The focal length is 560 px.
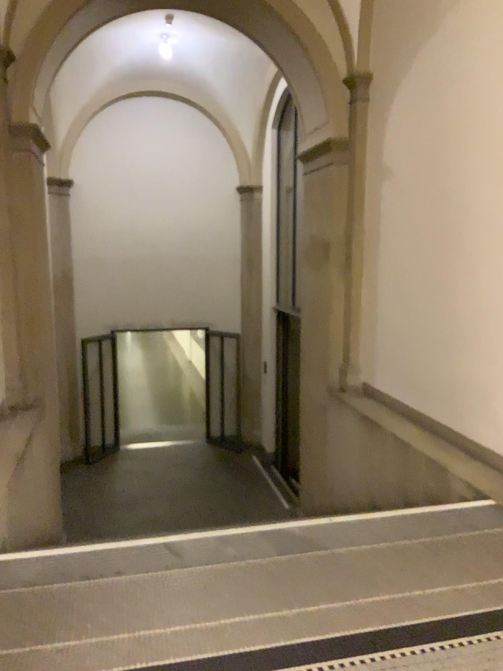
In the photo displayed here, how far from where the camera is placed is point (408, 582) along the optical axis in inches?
99.6

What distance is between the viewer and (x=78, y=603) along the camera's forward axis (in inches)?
93.5

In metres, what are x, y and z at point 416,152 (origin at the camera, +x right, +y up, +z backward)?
(1.36, 1.50, -4.66)

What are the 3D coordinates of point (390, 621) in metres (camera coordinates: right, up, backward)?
(0.55, -1.15, -2.26)

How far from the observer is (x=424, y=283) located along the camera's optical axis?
4.59 meters

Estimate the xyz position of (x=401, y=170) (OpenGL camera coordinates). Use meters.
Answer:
(1.30, 1.43, -4.94)

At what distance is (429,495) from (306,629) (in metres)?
2.22

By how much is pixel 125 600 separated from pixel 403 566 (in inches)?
50.4

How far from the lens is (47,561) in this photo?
2664mm

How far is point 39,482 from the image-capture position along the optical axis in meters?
4.14

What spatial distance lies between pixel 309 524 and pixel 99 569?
43.3 inches

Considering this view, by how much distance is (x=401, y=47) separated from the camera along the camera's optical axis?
16.1ft

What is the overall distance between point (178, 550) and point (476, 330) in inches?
98.3

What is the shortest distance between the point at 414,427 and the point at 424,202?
185cm

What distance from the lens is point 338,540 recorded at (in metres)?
2.90

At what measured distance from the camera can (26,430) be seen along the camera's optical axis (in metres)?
4.36

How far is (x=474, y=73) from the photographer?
3.86 metres
